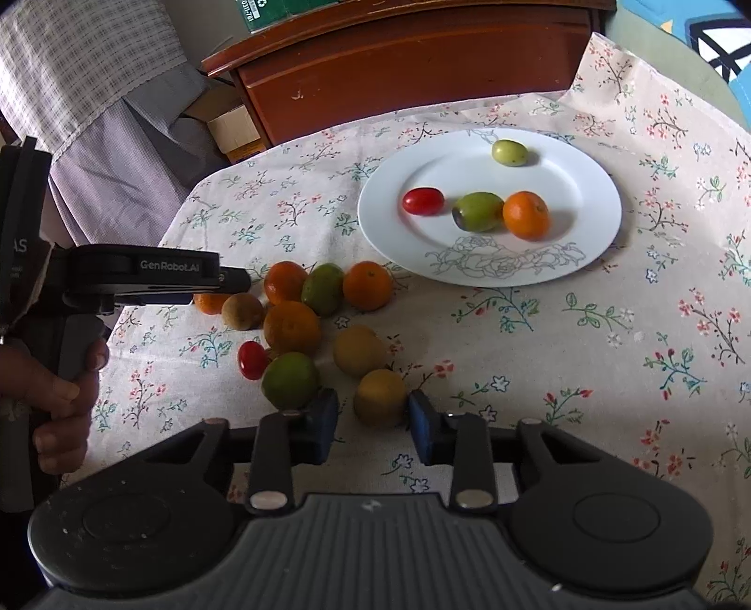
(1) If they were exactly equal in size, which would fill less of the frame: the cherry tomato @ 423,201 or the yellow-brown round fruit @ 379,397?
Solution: the cherry tomato
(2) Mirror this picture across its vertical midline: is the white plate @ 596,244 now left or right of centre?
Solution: left
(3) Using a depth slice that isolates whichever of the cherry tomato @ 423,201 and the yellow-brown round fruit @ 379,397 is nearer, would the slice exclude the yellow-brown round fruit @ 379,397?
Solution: no
